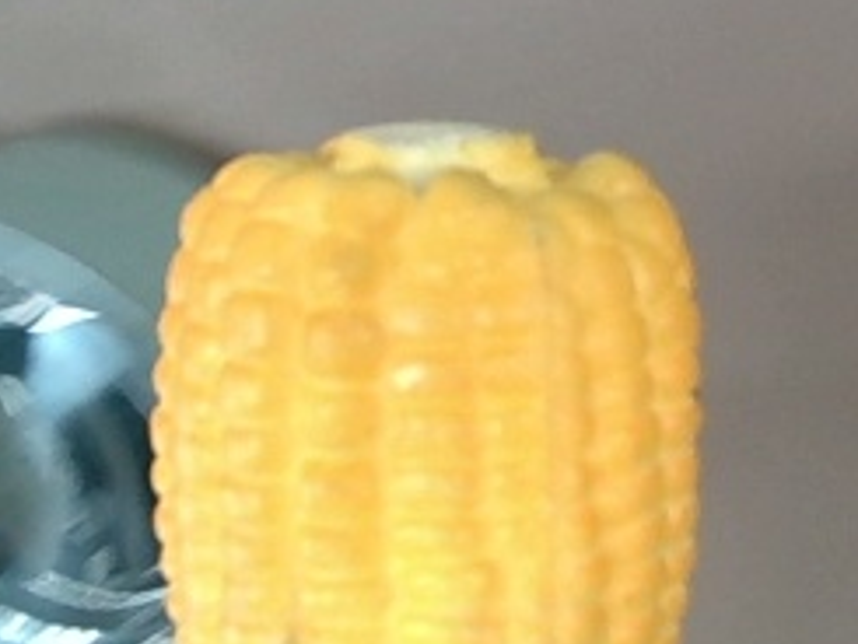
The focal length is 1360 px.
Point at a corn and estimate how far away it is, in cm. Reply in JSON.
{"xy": [432, 330], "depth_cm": 11.1}
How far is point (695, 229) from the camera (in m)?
0.469
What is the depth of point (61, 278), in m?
0.402
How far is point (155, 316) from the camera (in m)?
0.400
